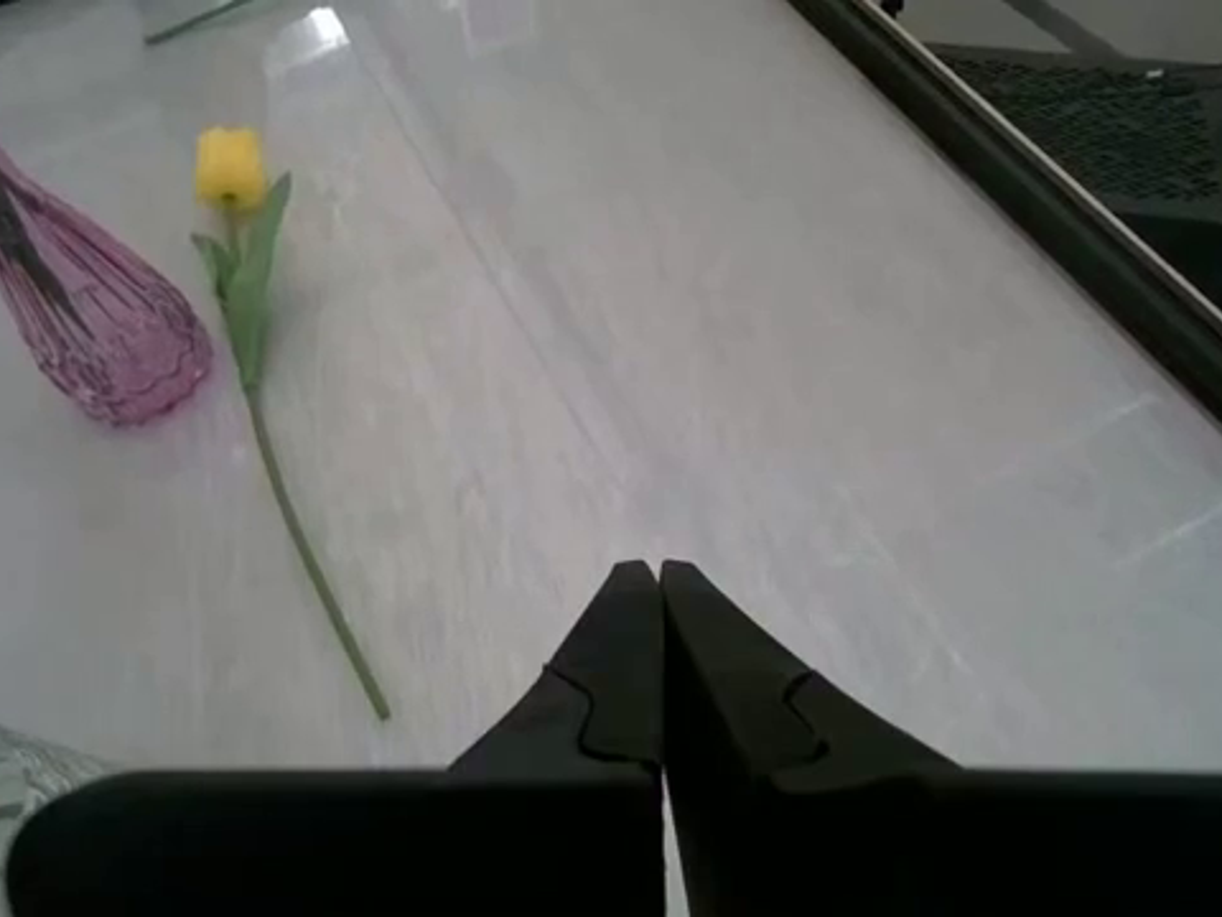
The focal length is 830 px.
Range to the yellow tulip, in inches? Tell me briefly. It's about 17.0 inches away.
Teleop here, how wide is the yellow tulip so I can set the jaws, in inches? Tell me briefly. That'd be about 1.3 inches.
